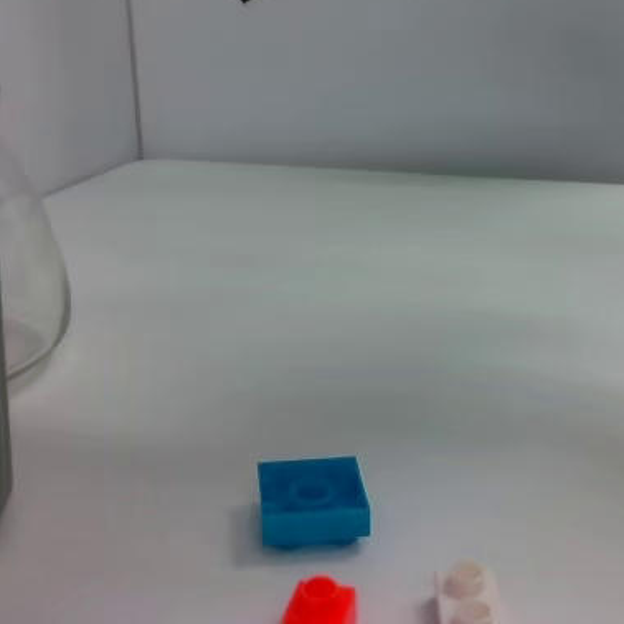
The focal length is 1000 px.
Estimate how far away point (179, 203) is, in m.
0.689
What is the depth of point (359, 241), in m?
0.591
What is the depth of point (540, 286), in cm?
50.6
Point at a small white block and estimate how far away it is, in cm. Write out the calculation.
Position in the image: (468, 591)
Edge pixels: (436, 596), (497, 591)
Size in pixels = √((497 - 436)² + (596 - 591)²) = 61 px
Physical size ≈ 1.6 cm
Distance = focal length × physical size / size in pixels = 1000 × 1.6 / 61 = 26.2 cm
